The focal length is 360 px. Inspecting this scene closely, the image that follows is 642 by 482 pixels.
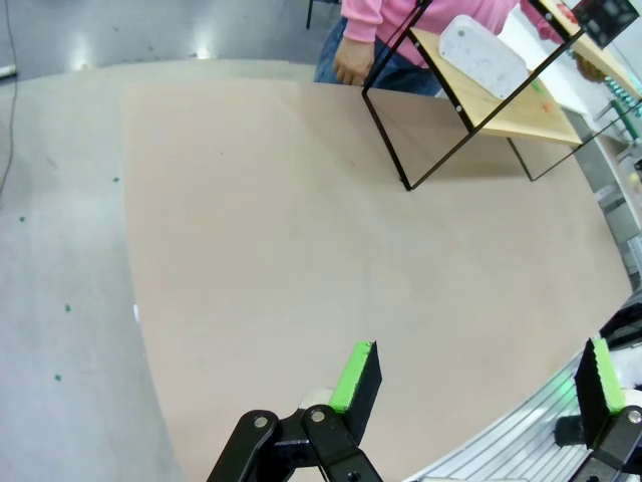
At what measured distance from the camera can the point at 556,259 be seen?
707 millimetres

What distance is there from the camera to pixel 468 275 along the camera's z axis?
0.60m

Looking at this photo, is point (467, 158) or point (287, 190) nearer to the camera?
point (287, 190)

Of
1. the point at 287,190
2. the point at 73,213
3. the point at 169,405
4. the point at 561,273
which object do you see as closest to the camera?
the point at 169,405

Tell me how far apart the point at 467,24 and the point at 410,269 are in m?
0.36

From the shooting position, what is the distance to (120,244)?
1.01m

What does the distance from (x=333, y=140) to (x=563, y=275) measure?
583 millimetres

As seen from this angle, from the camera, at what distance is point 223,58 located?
151.6 centimetres

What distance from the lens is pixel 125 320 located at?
948 mm

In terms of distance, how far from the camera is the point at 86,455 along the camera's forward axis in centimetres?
74.1

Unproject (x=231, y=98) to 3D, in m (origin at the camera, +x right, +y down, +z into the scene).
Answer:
(-0.143, -0.237, 0.486)

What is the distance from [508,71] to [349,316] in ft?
1.24

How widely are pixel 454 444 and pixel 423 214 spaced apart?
14.91 inches

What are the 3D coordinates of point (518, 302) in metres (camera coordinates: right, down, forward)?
(0.375, 0.085, 0.647)

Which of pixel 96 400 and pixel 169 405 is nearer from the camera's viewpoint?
pixel 169 405

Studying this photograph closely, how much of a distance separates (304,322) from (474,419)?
0.30 m

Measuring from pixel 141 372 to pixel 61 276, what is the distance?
1.248 feet

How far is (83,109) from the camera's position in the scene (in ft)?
3.54

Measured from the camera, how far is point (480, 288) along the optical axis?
0.60 m

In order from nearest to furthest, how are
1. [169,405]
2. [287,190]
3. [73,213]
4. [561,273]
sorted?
[169,405] < [287,190] < [561,273] < [73,213]

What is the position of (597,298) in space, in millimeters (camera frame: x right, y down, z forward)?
(683, 99, 740)

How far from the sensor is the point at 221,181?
424mm
